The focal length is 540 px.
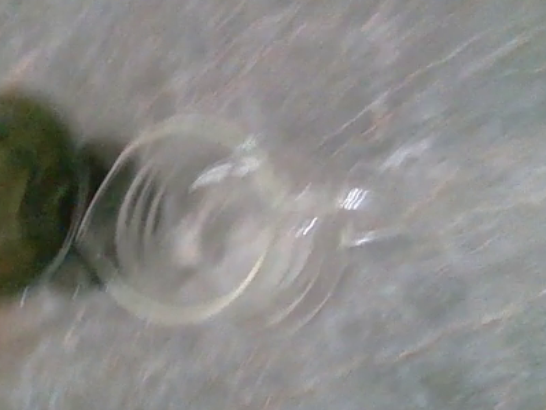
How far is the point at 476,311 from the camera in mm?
263

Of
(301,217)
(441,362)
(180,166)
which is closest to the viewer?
(441,362)

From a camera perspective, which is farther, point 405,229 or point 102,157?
point 102,157

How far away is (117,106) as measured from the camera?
33.7cm

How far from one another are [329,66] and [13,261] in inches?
7.90

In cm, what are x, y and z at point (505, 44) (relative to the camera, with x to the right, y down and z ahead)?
(11.3, -7.8, 28.0)

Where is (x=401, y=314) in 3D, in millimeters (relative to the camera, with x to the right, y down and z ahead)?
(64, 55, 272)

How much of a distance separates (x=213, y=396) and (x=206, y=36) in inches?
8.31

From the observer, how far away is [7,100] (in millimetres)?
256

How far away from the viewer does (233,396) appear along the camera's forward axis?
28.8cm

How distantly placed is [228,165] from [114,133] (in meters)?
0.081

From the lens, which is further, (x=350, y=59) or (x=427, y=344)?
(x=350, y=59)

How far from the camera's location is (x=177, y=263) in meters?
0.308

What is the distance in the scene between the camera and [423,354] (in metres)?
0.266

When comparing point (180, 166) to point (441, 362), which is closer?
point (441, 362)

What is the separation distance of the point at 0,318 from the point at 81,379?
7.5cm

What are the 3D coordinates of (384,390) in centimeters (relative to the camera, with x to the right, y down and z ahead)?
(5.6, 9.3, 26.8)

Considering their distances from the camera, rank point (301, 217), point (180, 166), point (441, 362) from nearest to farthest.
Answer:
1. point (441, 362)
2. point (301, 217)
3. point (180, 166)

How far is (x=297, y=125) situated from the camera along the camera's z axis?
30.3 cm

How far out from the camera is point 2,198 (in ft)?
0.953

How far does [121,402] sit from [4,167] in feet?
0.496

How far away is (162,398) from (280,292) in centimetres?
9.4

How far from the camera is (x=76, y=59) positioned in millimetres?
351
